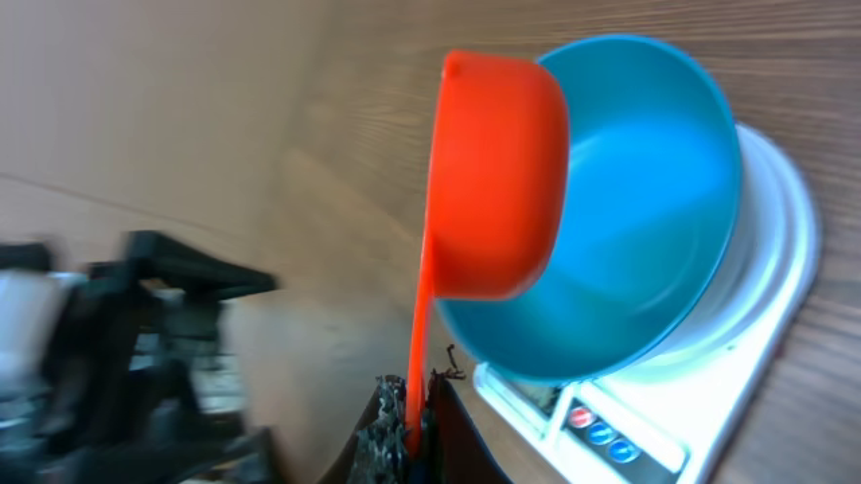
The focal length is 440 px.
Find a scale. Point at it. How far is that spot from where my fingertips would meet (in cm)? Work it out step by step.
Where the fingertips would meet: pixel (426, 400), depth ≈ 9.5 cm
Scale: pixel (635, 425), depth ≈ 22.9 cm
Forward = object depth - fingertip depth = 22.9 - 9.5 = 13.4 cm
Right of the fingertips ≈ 11.0 cm
Down from the fingertips ≈ 6.3 cm
Distance = √(forward² + right² + down²) = √(13.4² + 11.0² + 6.3²) = 18.4 cm
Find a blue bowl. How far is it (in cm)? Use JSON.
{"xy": [653, 196], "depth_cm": 23.2}
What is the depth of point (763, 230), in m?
0.19
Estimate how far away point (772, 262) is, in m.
0.19
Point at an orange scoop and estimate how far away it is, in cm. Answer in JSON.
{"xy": [501, 129], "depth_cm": 9.0}
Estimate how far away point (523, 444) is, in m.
0.30
